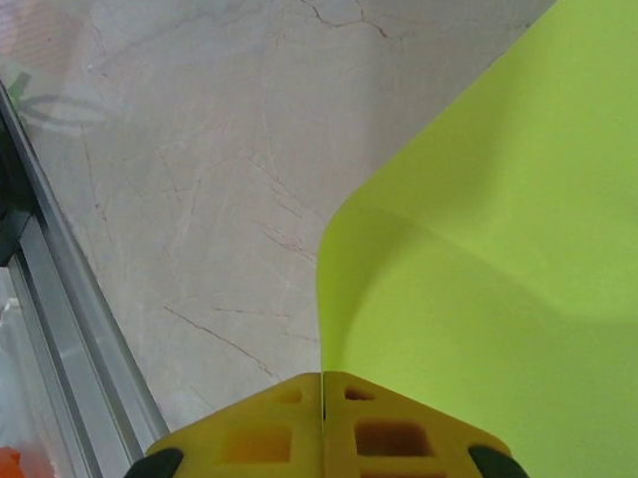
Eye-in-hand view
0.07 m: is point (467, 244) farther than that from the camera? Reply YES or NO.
YES
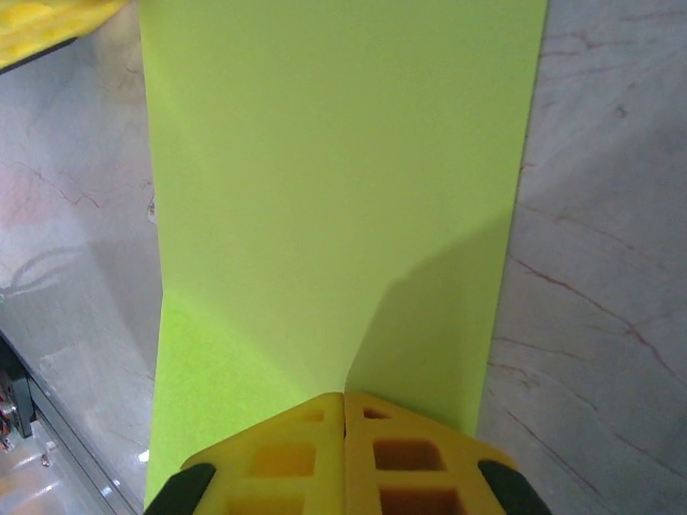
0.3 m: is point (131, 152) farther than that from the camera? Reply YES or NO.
NO
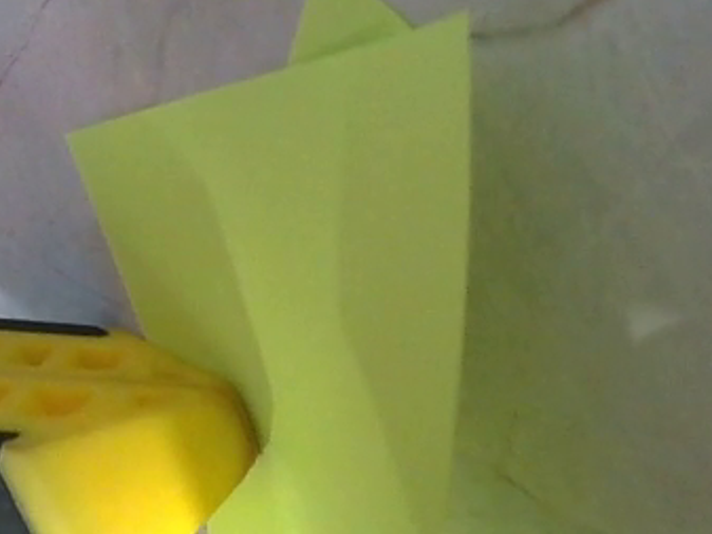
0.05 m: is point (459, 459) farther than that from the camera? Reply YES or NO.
YES
